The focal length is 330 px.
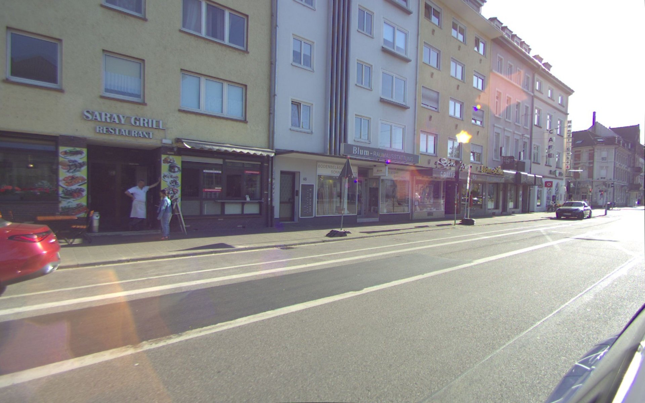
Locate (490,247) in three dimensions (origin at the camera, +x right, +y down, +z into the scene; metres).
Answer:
(5.35, 1.48, 10.31)

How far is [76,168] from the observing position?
9904mm

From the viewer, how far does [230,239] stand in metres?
10.6

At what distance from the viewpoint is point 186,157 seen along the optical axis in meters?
12.0

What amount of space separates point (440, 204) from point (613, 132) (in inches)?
3009

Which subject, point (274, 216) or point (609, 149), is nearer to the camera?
point (274, 216)

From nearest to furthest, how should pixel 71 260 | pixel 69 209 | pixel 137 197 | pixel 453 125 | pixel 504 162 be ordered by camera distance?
pixel 71 260
pixel 69 209
pixel 137 197
pixel 453 125
pixel 504 162

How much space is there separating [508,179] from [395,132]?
14.2 metres

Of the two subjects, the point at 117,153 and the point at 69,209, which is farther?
the point at 117,153

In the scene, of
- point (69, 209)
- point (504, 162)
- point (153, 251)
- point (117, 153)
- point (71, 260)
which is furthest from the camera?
point (504, 162)

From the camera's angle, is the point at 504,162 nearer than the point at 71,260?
No

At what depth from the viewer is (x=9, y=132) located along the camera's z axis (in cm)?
913

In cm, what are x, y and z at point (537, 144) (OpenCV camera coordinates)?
(2437, -568, 3708)

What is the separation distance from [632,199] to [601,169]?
2221 cm

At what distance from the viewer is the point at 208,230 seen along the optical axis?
478 inches

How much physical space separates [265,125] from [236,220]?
13.1ft

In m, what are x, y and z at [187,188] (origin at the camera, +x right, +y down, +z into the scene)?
(-6.55, -0.42, 16.78)

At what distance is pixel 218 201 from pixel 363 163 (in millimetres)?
8252

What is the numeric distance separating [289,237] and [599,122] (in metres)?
92.1

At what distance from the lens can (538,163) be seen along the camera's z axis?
35174 mm

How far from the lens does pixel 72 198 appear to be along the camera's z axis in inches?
391

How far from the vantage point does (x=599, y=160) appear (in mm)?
61849

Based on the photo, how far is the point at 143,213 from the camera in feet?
45.0
